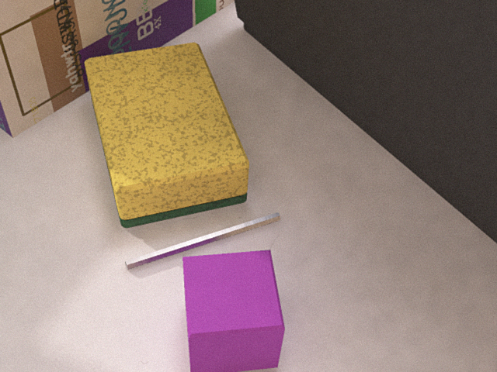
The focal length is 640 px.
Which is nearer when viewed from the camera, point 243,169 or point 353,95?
point 243,169

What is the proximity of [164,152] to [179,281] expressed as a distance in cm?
6.4

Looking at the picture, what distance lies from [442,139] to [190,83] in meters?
0.14

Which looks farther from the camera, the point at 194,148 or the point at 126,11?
the point at 126,11

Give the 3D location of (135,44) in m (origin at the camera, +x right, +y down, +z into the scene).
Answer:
(-0.070, -0.088, 0.393)

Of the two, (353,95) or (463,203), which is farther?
(353,95)

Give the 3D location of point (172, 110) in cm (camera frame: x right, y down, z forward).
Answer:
(-4.0, -4.0, 33.2)

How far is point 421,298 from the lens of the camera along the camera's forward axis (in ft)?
0.98

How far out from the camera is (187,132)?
0.32 metres

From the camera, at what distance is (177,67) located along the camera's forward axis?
0.35 meters

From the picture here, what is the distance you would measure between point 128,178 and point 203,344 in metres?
0.09

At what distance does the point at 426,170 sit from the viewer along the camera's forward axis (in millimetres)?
338

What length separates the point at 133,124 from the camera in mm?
324

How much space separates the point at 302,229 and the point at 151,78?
11.6 cm

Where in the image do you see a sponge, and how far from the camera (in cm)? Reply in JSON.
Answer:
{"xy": [165, 134], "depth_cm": 32.0}

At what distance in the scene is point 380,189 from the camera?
0.34m

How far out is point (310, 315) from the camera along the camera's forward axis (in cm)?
29.2

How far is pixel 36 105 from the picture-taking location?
1.165 feet
